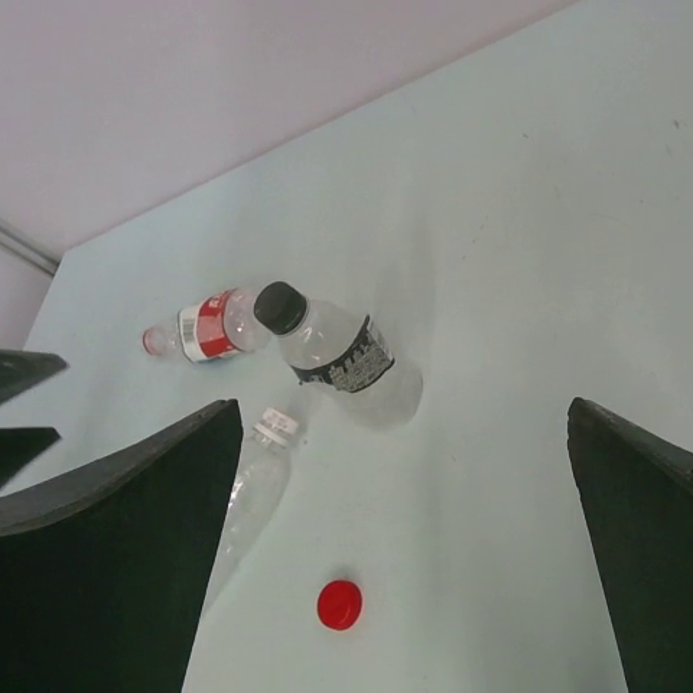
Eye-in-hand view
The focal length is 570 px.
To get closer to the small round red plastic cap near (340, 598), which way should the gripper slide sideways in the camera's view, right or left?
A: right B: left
B
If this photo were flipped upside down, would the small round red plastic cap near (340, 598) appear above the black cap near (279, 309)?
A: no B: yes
B
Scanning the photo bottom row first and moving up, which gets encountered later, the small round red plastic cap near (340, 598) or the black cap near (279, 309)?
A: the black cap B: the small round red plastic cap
A
